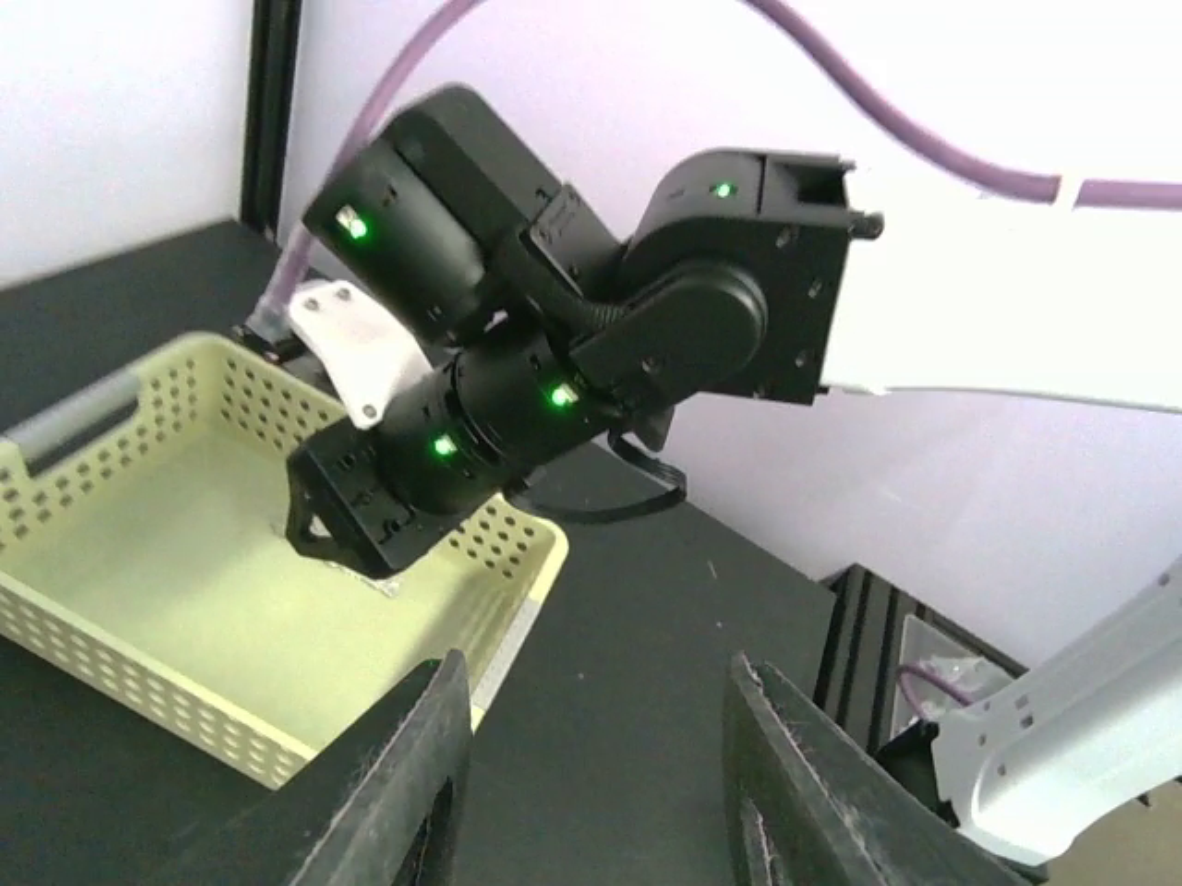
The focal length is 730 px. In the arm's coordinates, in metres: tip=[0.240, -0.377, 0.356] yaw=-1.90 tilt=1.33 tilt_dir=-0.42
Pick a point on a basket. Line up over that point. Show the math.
Basket: pixel (154, 580)
Spot straight below the gripper: below the image
Error right in the image ≈ -0.163 m
Error up in the image ≈ 0.227 m
Image right, in the arm's axes = (cos(yaw), sin(yaw)) = (cos(-1.90), sin(-1.90)) = (-0.323, -0.946)
Image up, in the arm's axes = (-sin(yaw), cos(yaw)) = (0.946, -0.323)
Move = error right × image right + error up × image up = -0.163 × (-0.323, -0.946) + 0.227 × (0.946, -0.323) = (0.267, 0.081) m
Goal = tip + move = (0.240, -0.377) + (0.267, 0.081) = (0.507, -0.296) m
Length of the move = √(0.267² + 0.081²) = 0.279 m
Lined up already (within 0.02 m)? 0.279 ≥ 0.02, so no
